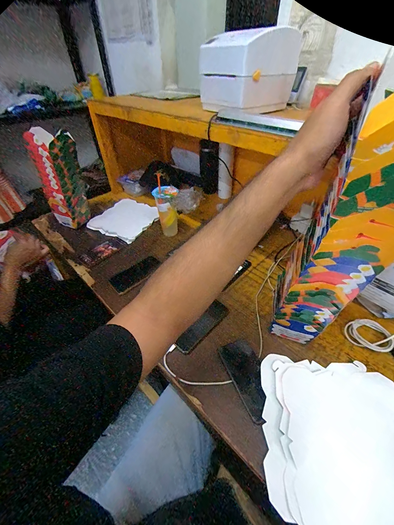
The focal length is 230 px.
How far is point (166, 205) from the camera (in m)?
0.805
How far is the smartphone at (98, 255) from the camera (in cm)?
81.2
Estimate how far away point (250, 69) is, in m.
0.543
